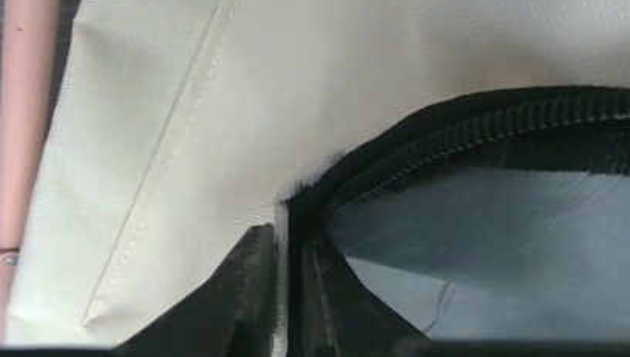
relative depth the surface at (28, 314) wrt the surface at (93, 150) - 0.046 m
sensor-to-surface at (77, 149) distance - 0.188 m
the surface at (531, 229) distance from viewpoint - 0.144 m
